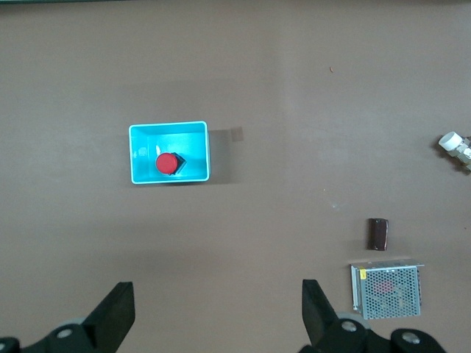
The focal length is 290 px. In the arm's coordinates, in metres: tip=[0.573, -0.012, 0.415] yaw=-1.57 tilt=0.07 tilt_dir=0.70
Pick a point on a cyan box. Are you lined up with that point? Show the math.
Cyan box: at (134, 156)
Spot straight below the gripper: (243, 203)
Offset right in the image ≈ -0.199 m
Offset up in the image ≈ 0.098 m
Image right, in the arm's axes = (cos(yaw), sin(yaw)) = (cos(-1.57), sin(-1.57)) = (0.001, -1.000)
Image up, in the arm's axes = (-sin(yaw), cos(yaw)) = (1.000, 0.001)
Move = offset right × image right + offset up × image up = -0.199 × (0.001, -1.000) + 0.098 × (1.000, 0.001) = (0.098, 0.199) m
Target = tip + move = (0.573, -0.012) + (0.098, 0.199) = (0.671, 0.187) m
Length of the move = √(0.098² + 0.199²) = 0.222 m
Lined up (within 0.02 m)? 0.222 ≥ 0.02, so no
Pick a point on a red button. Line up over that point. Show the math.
Red button: at (167, 163)
Spot straight below the gripper: (243, 203)
Offset right in the image ≈ -0.131 m
Offset up in the image ≈ 0.082 m
Image right, in the arm's axes = (cos(yaw), sin(yaw)) = (cos(-1.57), sin(-1.57)) = (0.001, -1.000)
Image up, in the arm's axes = (-sin(yaw), cos(yaw)) = (1.000, 0.001)
Move = offset right × image right + offset up × image up = -0.131 × (0.001, -1.000) + 0.082 × (1.000, 0.001) = (0.082, 0.131) m
Target = tip + move = (0.573, -0.012) + (0.082, 0.131) = (0.655, 0.119) m
Length of the move = √(0.082² + 0.131²) = 0.155 m
Lined up already (within 0.02 m)? 0.155 ≥ 0.02, so no
